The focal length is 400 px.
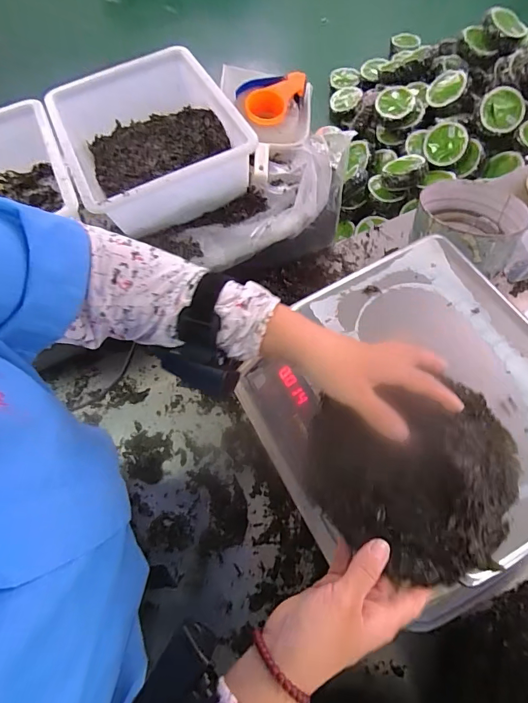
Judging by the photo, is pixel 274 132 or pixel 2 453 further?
pixel 274 132

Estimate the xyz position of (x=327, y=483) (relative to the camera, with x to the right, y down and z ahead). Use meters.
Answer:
(0.057, 0.117, 0.354)

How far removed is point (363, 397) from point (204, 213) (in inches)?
20.52

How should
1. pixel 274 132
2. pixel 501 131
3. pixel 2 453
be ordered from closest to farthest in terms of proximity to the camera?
pixel 2 453 → pixel 274 132 → pixel 501 131

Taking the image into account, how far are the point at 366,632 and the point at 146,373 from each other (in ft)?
2.014

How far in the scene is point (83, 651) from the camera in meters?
0.261

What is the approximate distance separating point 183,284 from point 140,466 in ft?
1.557

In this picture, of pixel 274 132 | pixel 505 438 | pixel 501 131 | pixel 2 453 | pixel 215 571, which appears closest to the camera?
pixel 2 453

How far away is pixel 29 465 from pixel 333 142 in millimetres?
748

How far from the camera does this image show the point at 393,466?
1.106 ft

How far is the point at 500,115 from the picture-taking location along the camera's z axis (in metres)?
1.437

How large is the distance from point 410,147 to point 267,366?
1.559 m

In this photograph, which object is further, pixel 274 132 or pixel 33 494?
pixel 274 132

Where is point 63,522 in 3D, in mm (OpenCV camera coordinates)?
(-130, 112, 276)

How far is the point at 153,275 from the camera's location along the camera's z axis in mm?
335

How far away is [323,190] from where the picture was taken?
725mm

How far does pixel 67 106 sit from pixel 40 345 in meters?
0.698

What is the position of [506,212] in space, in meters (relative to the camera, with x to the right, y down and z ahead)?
(0.470, -0.269, 0.735)

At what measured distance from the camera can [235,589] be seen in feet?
2.030

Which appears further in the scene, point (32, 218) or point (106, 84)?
point (106, 84)

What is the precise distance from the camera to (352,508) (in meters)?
0.342

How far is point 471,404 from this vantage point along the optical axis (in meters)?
0.386

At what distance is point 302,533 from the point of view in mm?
635
